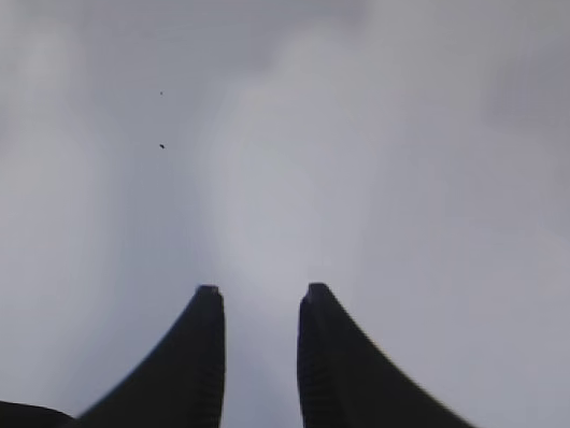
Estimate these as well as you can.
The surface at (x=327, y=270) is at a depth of 29 cm.
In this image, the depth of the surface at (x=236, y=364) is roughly 30 cm.
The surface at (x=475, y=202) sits 28 cm from the camera.
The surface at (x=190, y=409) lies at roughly 7 cm from the camera.
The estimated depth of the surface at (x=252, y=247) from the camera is 28 cm.
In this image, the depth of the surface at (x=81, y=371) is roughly 30 cm.
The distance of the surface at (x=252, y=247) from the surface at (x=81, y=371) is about 12 cm.
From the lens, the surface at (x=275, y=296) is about 29 cm away.
